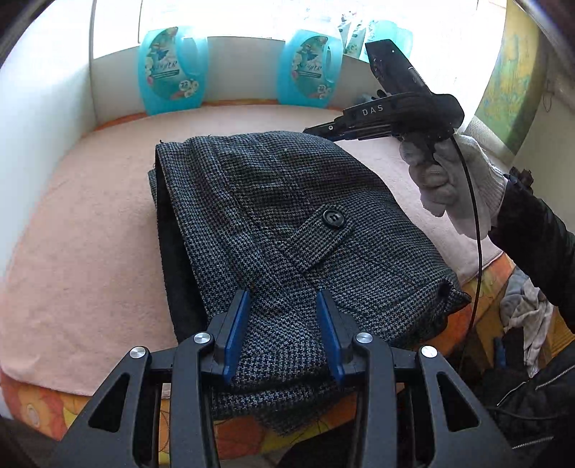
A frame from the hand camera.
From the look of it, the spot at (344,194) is 160 mm from the camera.
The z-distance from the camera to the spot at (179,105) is 389 mm.
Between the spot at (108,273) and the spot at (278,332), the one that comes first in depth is the spot at (278,332).
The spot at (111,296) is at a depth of 130 mm.
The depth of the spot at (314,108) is 502 mm.
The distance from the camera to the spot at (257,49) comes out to 396 mm.
